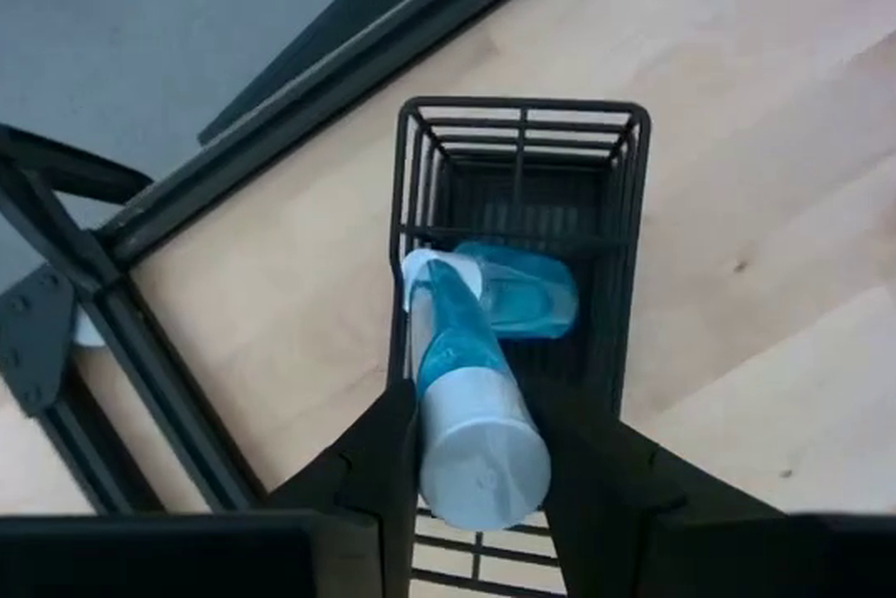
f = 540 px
<question>is the white cap @ 486,459 over 0.8 centimeters wide</question>
<answer>Yes.</answer>
<question>Range to the white cap @ 486,459 in centimetres? No need to be exact. Digits only.</question>
<answer>8</answer>
